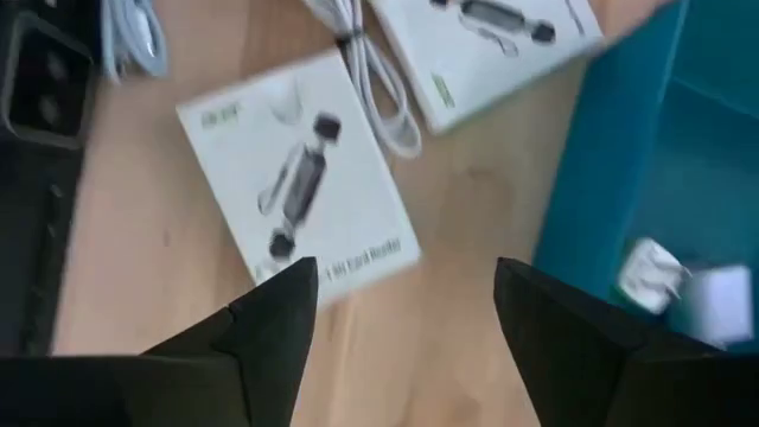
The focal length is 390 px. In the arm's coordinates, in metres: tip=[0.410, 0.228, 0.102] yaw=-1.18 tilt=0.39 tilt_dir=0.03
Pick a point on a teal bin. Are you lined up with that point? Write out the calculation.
Teal bin: at (617, 142)
Going straight down, the gripper lands at: (372, 249)
Error right in the picture ≈ 0.121 m
Error up in the picture ≈ 0.055 m
Picture right, in the arm's axes = (cos(yaw), sin(yaw)) = (cos(-1.18), sin(-1.18)) = (0.381, -0.925)
Picture up, in the arm's axes = (-sin(yaw), cos(yaw)) = (0.925, 0.381)
Move = error right * picture right + error up * picture up = 0.121 * (0.381, -0.925) + 0.055 * (0.925, 0.381) = (0.097, -0.091) m
Goal = tip + move = (0.410, 0.228) + (0.097, -0.091) = (0.507, 0.137) m
Length of the move = sqrt(0.097^2 + (-0.091)^2) = 0.133 m
Lined up (within 0.02 m)? 0.133 >= 0.02, so no
